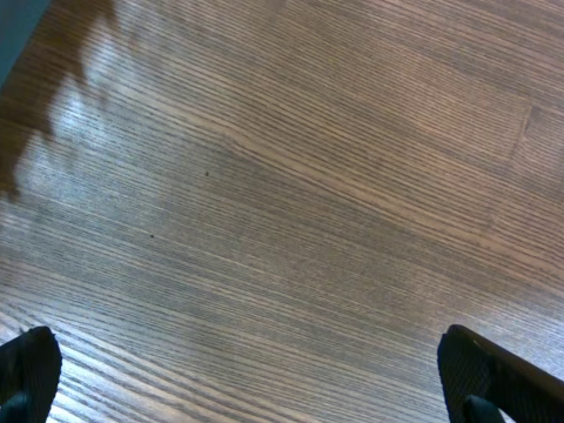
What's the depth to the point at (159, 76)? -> 20.8 centimeters.
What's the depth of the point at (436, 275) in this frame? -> 22.7 centimeters.
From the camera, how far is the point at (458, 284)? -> 22.9 centimeters.
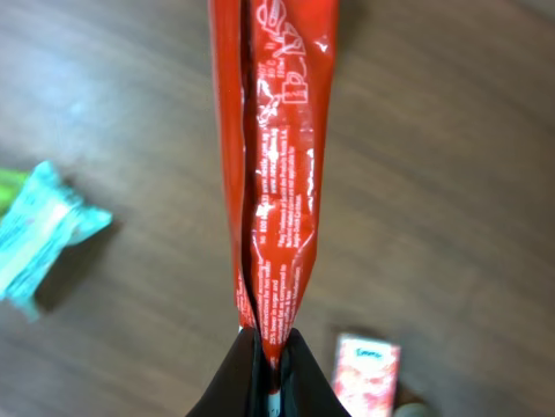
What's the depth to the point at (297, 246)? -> 7.9 centimeters.
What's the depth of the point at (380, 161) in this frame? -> 38.9 centimeters.
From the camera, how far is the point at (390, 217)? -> 38.6 centimeters.
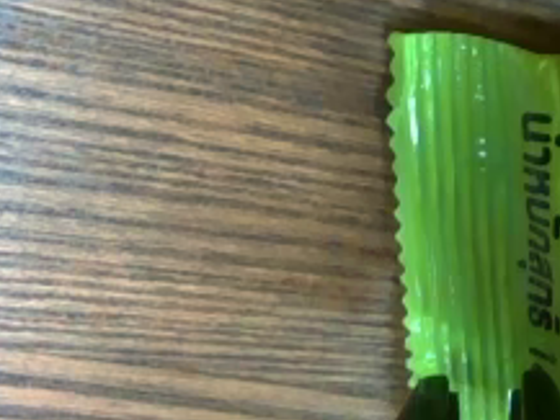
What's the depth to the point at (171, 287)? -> 10.4 centimeters.
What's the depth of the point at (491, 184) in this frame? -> 9.2 centimeters.
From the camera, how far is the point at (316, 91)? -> 9.3 centimeters.
